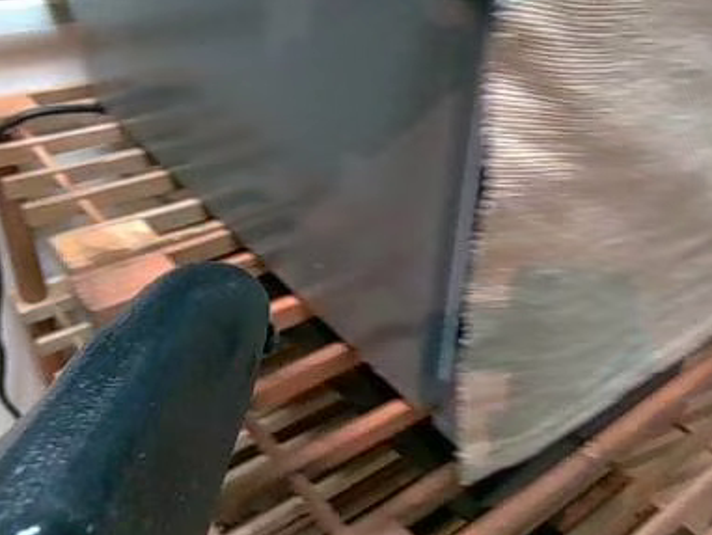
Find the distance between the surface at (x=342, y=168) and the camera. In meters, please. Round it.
0.30 meters.
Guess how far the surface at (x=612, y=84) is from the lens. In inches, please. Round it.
8 inches.
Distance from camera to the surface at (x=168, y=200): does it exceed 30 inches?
No.
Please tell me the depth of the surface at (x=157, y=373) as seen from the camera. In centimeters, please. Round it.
7 centimeters.
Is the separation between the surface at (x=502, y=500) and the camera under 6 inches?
No.
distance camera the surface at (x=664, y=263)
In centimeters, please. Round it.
29 centimeters.
